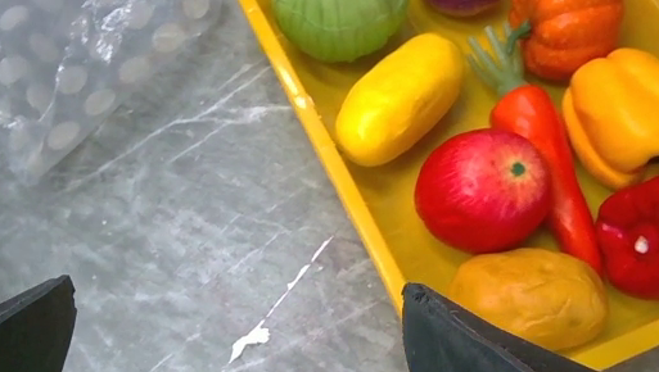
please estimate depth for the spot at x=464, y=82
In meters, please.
0.445
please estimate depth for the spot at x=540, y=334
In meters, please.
0.322
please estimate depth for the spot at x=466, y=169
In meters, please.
0.341
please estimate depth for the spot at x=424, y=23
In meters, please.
0.468
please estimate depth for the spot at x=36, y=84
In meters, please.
0.474
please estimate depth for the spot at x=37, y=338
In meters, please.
0.115
